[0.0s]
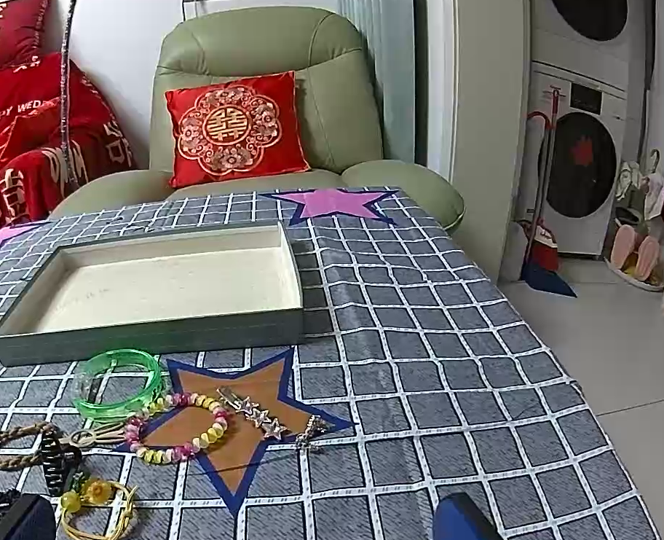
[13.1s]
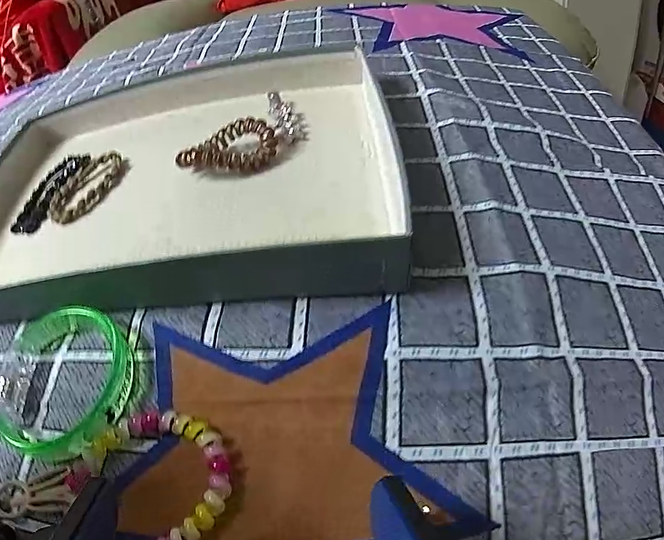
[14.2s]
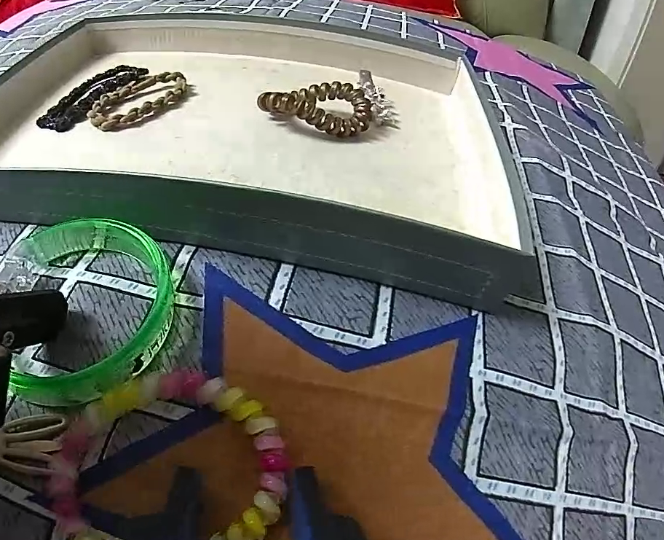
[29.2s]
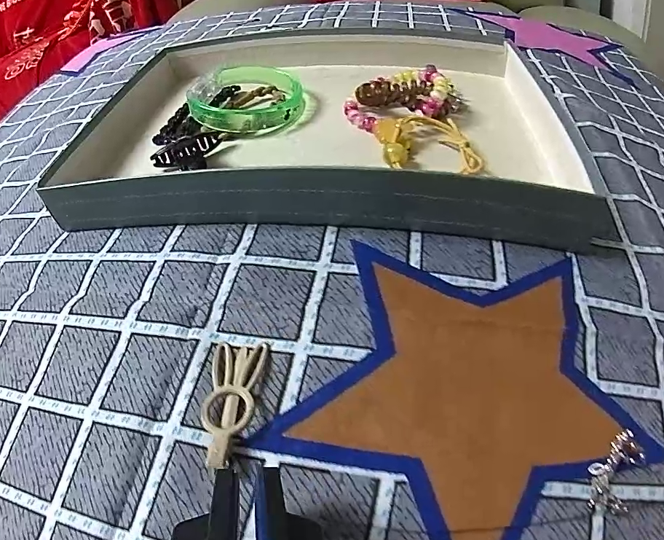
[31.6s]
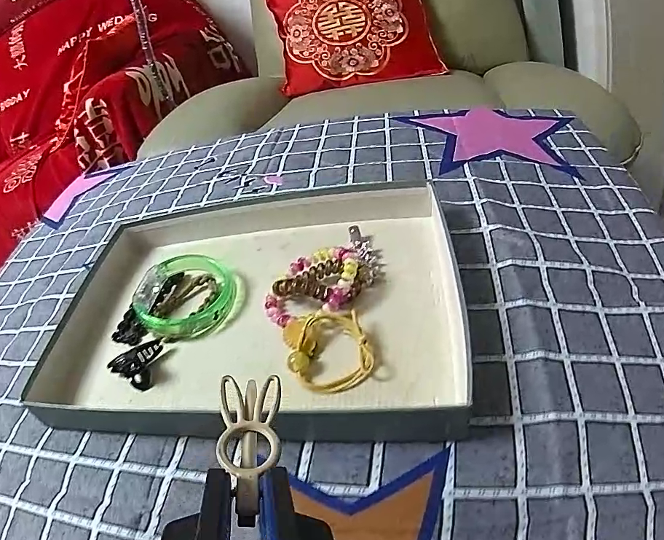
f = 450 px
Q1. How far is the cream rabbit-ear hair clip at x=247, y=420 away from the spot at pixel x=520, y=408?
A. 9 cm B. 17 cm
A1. B

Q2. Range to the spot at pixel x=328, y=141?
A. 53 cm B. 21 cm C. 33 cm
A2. A

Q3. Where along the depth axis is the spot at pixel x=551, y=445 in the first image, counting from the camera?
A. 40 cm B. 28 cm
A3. B

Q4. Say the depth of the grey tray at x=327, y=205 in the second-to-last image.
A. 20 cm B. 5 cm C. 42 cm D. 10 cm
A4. A

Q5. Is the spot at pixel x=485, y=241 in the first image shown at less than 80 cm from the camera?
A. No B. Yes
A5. A

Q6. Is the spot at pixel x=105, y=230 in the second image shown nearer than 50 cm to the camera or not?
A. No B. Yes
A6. B

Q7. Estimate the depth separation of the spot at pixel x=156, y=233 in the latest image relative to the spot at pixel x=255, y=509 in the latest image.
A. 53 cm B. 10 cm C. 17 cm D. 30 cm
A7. D

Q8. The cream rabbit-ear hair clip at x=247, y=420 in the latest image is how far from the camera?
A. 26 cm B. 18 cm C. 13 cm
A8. C

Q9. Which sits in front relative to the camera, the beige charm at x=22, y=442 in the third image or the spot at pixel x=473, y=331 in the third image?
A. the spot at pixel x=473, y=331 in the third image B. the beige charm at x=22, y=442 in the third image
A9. B

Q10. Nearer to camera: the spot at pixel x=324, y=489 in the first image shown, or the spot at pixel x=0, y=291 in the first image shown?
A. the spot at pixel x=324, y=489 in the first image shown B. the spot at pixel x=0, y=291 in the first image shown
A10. A

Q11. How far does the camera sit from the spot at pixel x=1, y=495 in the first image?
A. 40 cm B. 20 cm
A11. B

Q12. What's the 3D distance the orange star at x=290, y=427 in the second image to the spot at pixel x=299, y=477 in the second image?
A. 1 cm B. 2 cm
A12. B

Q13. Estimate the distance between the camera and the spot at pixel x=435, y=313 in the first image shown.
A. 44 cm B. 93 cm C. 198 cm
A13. A

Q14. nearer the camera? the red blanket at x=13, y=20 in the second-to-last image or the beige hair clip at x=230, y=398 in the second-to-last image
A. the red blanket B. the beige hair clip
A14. B

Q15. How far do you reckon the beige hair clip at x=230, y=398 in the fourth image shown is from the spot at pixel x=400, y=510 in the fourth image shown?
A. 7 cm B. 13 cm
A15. A

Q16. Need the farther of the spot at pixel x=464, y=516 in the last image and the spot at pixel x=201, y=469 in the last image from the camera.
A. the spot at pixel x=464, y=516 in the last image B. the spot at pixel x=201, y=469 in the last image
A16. B

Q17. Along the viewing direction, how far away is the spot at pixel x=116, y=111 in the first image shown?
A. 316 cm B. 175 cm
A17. B

